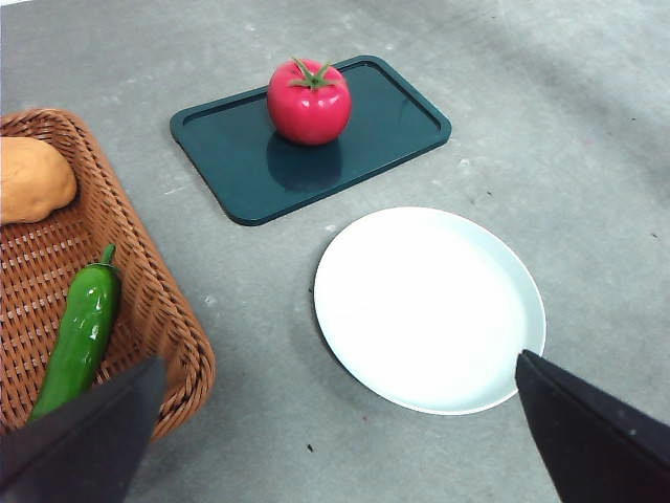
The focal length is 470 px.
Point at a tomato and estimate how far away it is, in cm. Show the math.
Position in the image: (308, 103)
Endpoints: (309, 60), (309, 145)
Size in the image = 145 - 60 = 85 px
Actual size ≈ 8.1 cm
Distance = focal length × actual size / size in the image = 470 × 8.1 / 85 = 44.8 cm
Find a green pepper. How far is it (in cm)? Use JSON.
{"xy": [77, 331], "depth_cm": 30.9}
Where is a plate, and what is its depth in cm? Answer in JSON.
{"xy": [345, 304], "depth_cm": 38.1}
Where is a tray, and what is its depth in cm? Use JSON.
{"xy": [399, 125], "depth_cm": 52.1}
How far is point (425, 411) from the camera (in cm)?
33.0
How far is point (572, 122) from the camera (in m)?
0.566
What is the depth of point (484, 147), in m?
0.520
